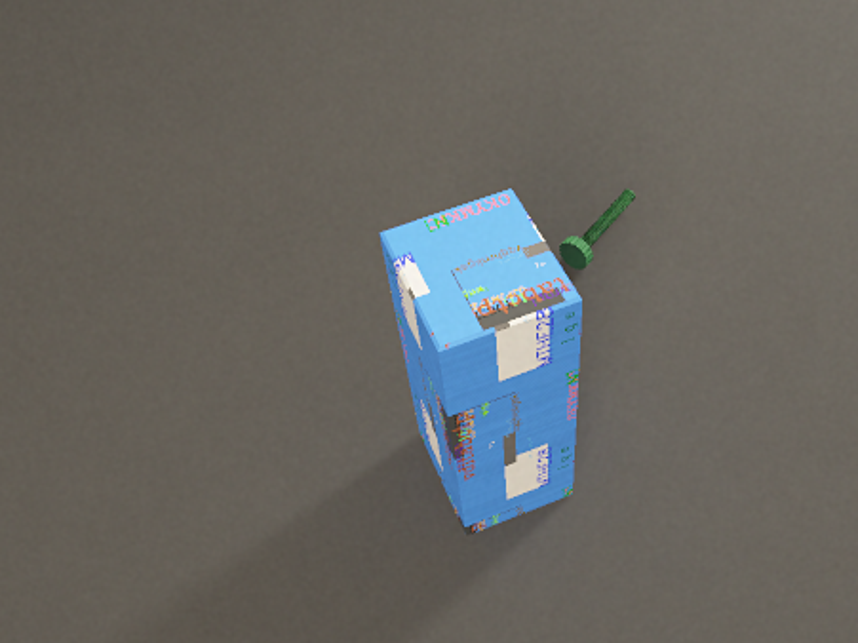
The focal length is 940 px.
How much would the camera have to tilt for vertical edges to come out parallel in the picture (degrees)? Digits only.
50
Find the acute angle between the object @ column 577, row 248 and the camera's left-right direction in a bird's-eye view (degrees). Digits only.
51
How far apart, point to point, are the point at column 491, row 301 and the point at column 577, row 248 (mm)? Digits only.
124
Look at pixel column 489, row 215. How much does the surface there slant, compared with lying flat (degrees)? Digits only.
0
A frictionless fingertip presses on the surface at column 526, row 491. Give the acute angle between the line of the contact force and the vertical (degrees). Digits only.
90
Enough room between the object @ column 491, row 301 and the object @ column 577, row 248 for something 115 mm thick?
No.
